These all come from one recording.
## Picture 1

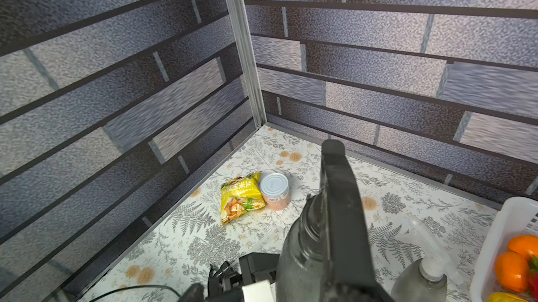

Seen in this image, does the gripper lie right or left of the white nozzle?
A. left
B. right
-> A.
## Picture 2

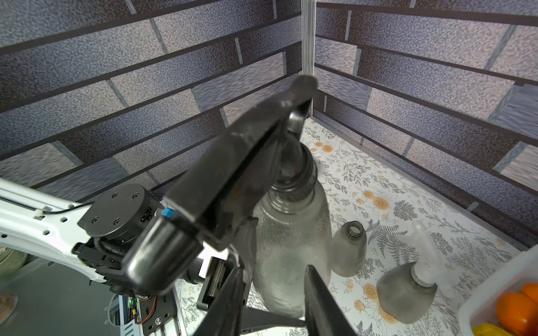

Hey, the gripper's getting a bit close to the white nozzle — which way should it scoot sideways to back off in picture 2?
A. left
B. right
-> A.
